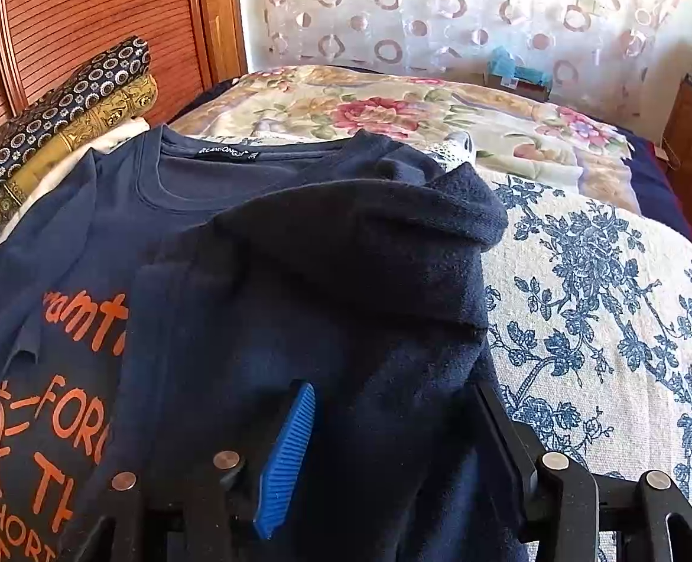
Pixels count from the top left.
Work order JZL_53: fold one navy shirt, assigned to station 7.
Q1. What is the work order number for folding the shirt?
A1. JZL_53

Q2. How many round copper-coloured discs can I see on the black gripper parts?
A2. There are four copper-coloured discs.

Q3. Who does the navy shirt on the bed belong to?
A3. The photo can't tell.

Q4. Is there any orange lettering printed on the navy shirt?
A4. Yes, the navy shirt has orange lettering on its front.

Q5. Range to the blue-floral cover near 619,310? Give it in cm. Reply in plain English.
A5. The depth of the blue-floral cover near 619,310 is 17.5 centimeters.

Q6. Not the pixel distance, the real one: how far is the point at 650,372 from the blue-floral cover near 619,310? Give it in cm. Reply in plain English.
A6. The blue-floral cover near 619,310 lies at a distance from the point at 650,372 of about 4.2 centimeters.

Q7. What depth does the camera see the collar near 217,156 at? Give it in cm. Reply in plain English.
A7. The collar near 217,156 is at a depth of 27.5 centimeters.

